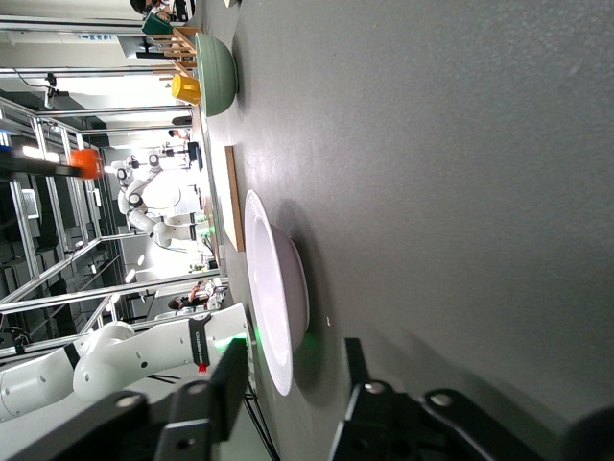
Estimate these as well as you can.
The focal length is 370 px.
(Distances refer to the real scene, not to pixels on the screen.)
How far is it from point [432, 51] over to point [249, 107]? 42.8 centimeters
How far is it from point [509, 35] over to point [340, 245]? 17.5 centimeters
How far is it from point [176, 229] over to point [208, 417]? 285.2 centimeters
